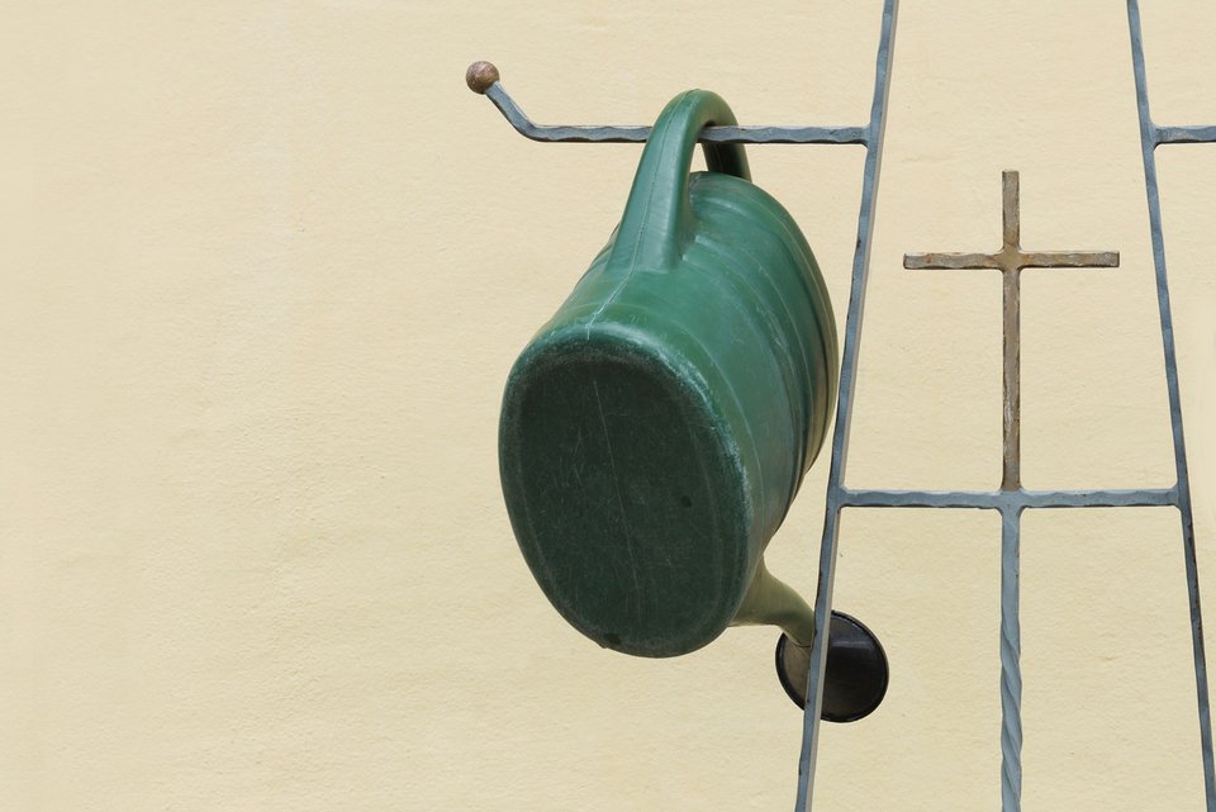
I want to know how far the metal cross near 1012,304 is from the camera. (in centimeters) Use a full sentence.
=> From the lens, the metal cross near 1012,304 is about 259.5 cm away.
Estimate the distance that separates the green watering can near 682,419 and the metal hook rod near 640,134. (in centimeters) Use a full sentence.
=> The Euclidean distance from the green watering can near 682,419 to the metal hook rod near 640,134 measures 35.2 cm.
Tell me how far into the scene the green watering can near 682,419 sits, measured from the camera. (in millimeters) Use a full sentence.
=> From the viewpoint of this photo, the green watering can near 682,419 is 2342 mm away.
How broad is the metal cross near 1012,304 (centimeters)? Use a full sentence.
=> The real-world width of the metal cross near 1012,304 is close to 17.4 cm.
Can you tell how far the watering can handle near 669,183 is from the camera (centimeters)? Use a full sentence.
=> Seen from the camera, the watering can handle near 669,183 lies at a depth of 243.3 cm.
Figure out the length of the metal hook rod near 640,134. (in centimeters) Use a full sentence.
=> The physical length of the metal hook rod near 640,134 comes to roughly 33.6 cm.
